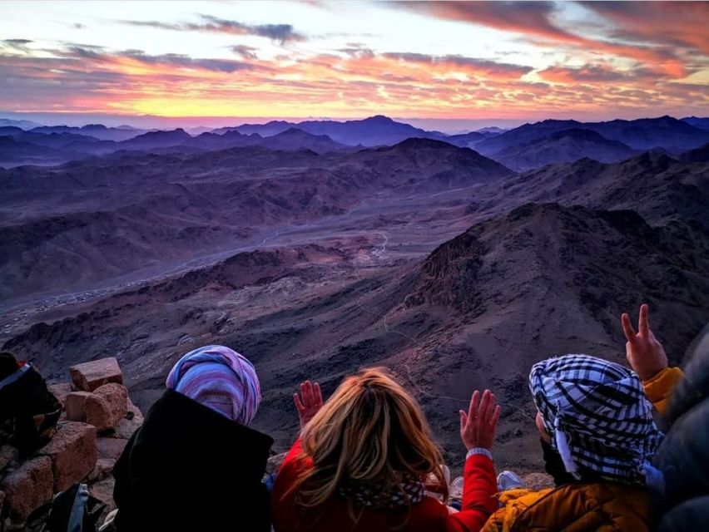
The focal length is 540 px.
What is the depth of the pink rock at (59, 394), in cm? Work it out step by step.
Edges: (49, 385), (64, 401)
Actual size: about 24.8 cm
Apparent size = sqrt((64 - 49)^2 + (401 - 385)^2) = 22 px
Distance = focal length * actual size / apparent size = 540 * 24.8 / 22 = 608.7 cm
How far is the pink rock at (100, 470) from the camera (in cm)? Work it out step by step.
Edges: (106, 458), (93, 482)
Actual size: about 22.4 cm
Apparent size = sqrt((106 - 93)^2 + (482 - 458)^2) = 27 px
Distance = focal length * actual size / apparent size = 540 * 22.4 / 27 = 448.0 cm
